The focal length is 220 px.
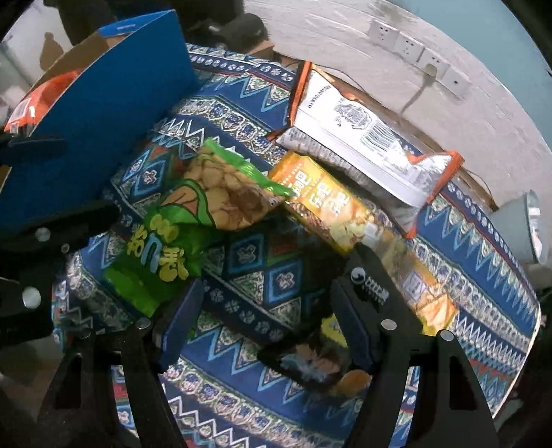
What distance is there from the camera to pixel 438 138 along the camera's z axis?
58.4 cm

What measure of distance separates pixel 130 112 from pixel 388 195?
0.242 m

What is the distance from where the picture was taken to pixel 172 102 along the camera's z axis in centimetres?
20.3

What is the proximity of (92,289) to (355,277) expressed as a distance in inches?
8.49

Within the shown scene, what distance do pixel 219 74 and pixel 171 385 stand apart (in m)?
0.333

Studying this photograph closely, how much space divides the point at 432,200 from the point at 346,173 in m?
0.108

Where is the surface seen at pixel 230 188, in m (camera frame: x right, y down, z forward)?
(-0.027, -0.021, 0.126)

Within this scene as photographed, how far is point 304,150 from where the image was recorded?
161mm

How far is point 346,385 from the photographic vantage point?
4.93 inches

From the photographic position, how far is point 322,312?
138 millimetres

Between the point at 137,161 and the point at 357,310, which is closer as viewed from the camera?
the point at 357,310

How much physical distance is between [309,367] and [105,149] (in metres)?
0.261

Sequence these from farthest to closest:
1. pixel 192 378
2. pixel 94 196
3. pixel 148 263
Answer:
1. pixel 94 196
2. pixel 192 378
3. pixel 148 263

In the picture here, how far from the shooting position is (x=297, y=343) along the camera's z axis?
0.136 metres

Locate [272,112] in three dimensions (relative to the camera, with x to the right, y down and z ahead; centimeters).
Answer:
(-0.2, -10.6, 19.1)

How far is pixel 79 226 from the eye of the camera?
6.7cm

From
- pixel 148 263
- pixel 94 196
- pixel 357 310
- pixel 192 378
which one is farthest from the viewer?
pixel 94 196

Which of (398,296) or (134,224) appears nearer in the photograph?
(398,296)

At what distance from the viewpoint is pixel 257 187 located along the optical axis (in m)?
0.136

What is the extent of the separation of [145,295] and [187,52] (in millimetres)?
240

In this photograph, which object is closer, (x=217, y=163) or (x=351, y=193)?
(x=217, y=163)

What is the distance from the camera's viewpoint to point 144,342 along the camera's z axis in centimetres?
5.9

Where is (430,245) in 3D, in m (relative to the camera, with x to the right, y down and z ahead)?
(0.150, 0.020, 0.174)
